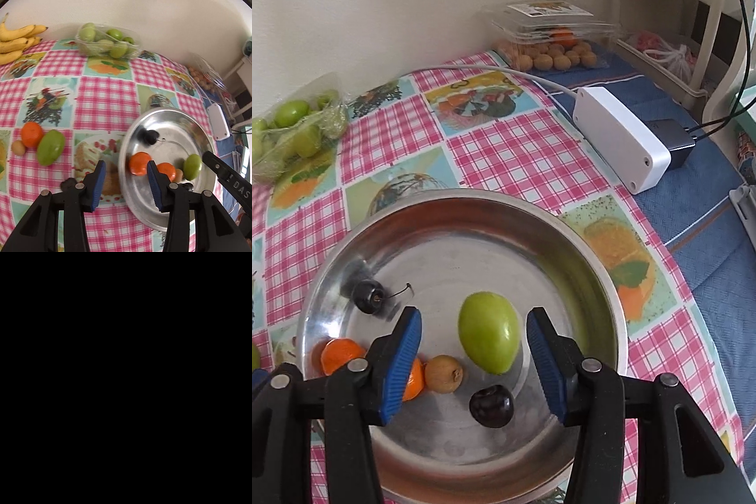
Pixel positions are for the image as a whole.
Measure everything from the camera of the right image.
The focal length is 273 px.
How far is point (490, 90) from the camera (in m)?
0.308
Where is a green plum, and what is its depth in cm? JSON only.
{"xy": [489, 337], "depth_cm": 15.0}
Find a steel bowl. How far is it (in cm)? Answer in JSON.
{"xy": [554, 240], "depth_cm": 18.4}
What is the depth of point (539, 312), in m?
0.106
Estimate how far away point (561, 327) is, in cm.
17.8
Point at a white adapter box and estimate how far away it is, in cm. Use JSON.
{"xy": [621, 138], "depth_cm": 20.3}
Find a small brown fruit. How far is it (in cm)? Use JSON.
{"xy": [443, 372], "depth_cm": 15.8}
